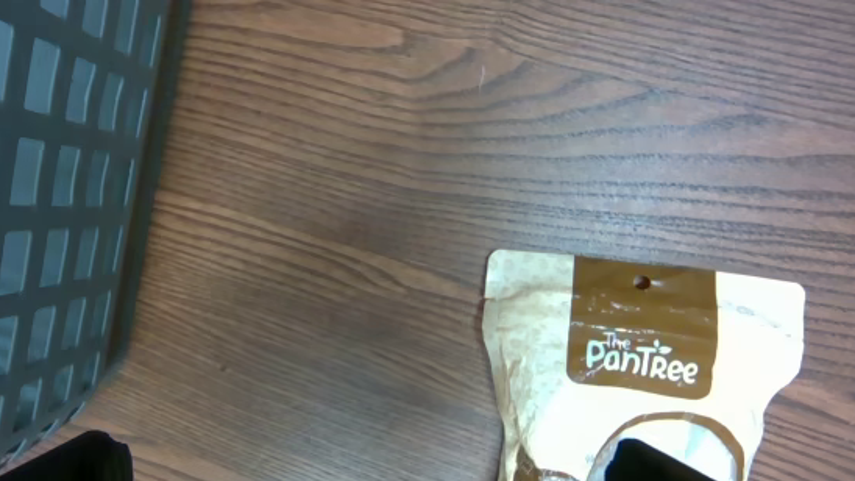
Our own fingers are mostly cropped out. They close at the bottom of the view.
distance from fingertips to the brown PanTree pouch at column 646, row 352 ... 205 mm.
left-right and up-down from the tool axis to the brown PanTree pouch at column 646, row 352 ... Right by 139 mm; down by 67 mm.
